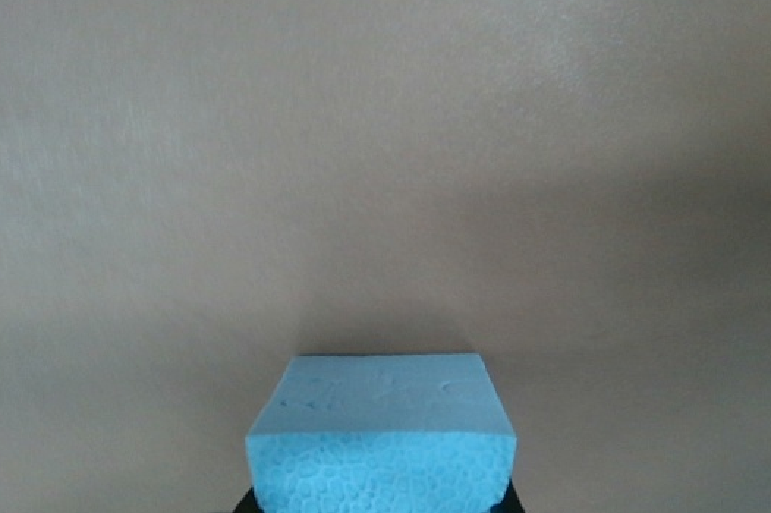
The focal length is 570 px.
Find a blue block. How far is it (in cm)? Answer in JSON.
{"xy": [380, 455], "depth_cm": 12.4}
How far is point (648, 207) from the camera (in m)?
0.176
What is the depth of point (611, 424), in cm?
18.9
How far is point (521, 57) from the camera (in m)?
0.166
